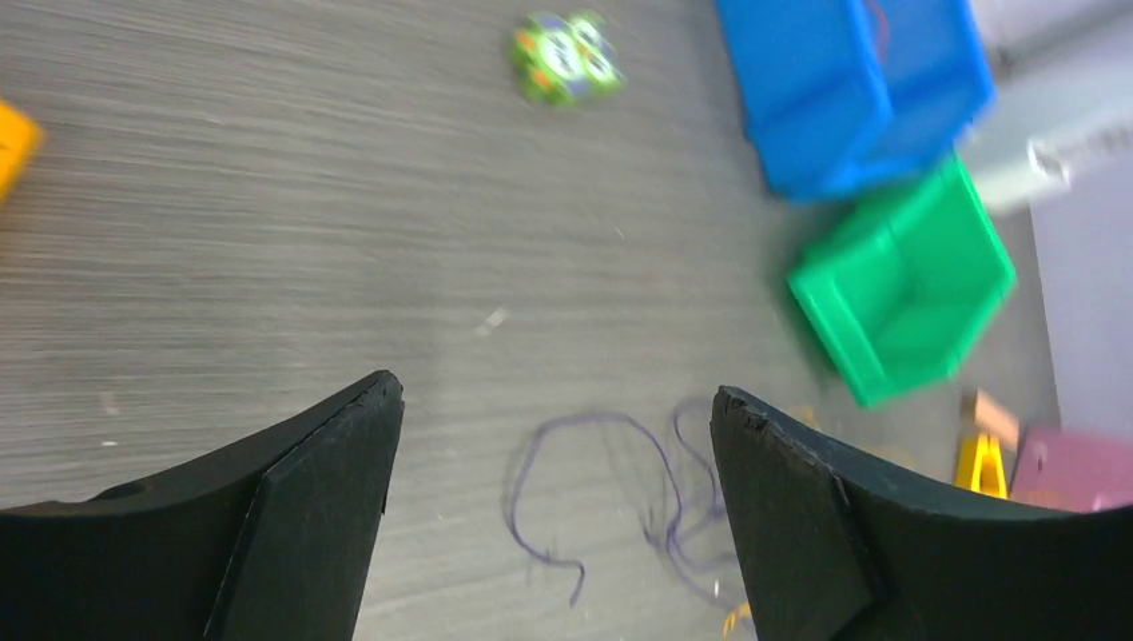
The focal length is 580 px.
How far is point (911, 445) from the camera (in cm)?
51.6
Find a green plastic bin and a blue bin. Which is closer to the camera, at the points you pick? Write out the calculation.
Green plastic bin: pixel (902, 283), depth ≈ 53.3 cm
Blue bin: pixel (863, 74), depth ≈ 37.1 cm
Comparison: 37.1 < 53.3
Closer: blue bin
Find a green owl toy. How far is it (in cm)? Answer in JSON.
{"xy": [560, 47], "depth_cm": 37.0}
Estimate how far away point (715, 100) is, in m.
0.456
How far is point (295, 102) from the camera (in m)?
0.309
